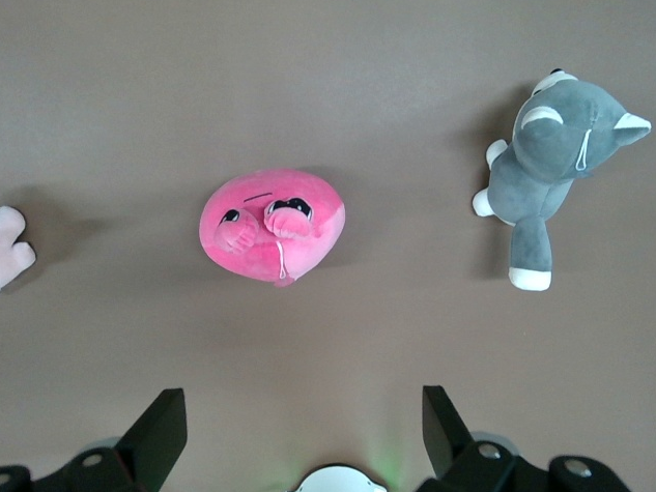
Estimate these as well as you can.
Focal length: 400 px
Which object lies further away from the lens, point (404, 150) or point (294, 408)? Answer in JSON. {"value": "point (294, 408)"}
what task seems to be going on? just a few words probably picking up plush toys
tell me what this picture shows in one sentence a round pink plush and a grey and white animal plush lie on a plain greyish surface, with a pale plush cut off at the left edge and black gripper fingers at the bottom.
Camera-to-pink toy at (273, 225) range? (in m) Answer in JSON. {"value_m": 0.422}
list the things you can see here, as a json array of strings ["round pink plush", "grey and white animal plush", "pale plush partly out of view", "black gripper fingers", "white rounded object at the bottom edge"]
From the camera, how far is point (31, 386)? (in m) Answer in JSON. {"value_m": 0.679}
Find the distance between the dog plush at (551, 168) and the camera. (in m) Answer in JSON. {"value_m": 0.466}
